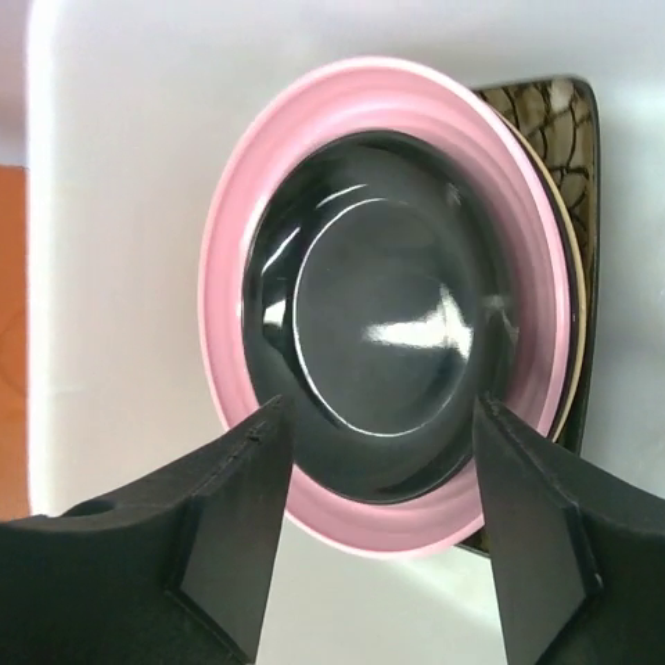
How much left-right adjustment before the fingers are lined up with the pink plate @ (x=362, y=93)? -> Left by 0.010 m.
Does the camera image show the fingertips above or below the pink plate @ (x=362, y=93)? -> Below.
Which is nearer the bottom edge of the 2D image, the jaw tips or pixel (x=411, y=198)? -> The jaw tips.
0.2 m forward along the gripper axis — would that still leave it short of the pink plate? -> No.
